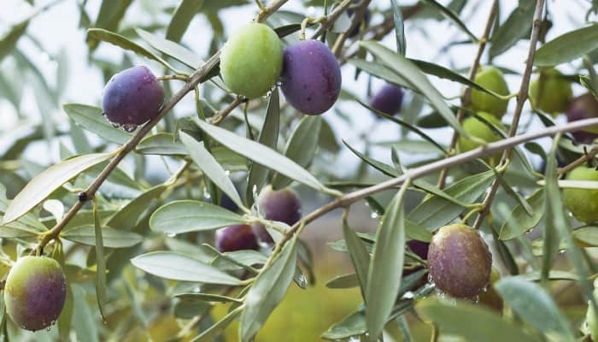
Query: How far away from the viewer does the olive fruit at (251,60) sit? In meters, please. Use a full sentence.
Result: The distance between the camera and the olive fruit at (251,60) comes out to 0.37 m.
Query: How far away from the viewer does the purple olive at (310,77) sit? In meters, please. Use a full sentence.
Result: The distance between the camera and the purple olive at (310,77) comes out to 0.38 m.
Query: How far away from the viewer does the narrow green leaf at (261,155) sit? In meters, please. Use a full sentence.
Result: The distance between the camera and the narrow green leaf at (261,155) comes out to 0.35 m.
Query: How far away from the viewer does the spot at pixel (138,116) sit? In meters, please. Use a full sentence.
Result: The distance between the camera and the spot at pixel (138,116) comes out to 0.39 m.
